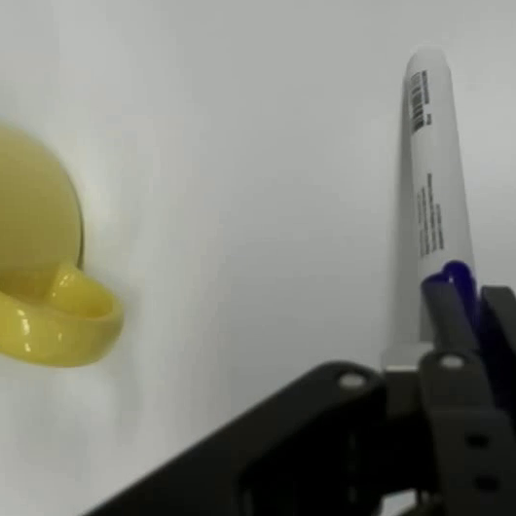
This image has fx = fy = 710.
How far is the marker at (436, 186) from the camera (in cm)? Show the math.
Actual span ≈ 1.5 cm
Endpoints: (413, 189), (464, 184)
Span in pixels = sqrt((464 - 413)^2 + (189 - 184)^2) = 51 px
Depth = focal length * actual span / span in pixels = 710 * 1.5 / 51 = 20.9 cm
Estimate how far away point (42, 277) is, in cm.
23.6
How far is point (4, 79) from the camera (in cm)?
27.4
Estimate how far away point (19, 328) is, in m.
0.20
